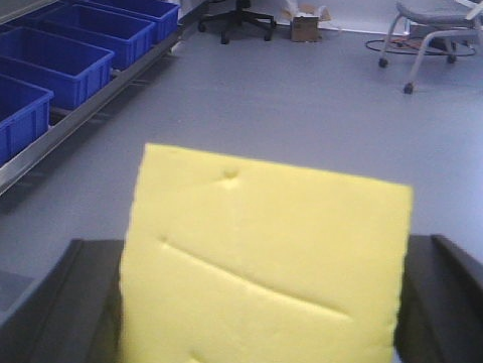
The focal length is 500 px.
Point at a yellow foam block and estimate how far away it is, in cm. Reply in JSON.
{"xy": [263, 267], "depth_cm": 8.9}
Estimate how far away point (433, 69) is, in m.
3.170
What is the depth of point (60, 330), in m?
0.083
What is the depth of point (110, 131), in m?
2.405
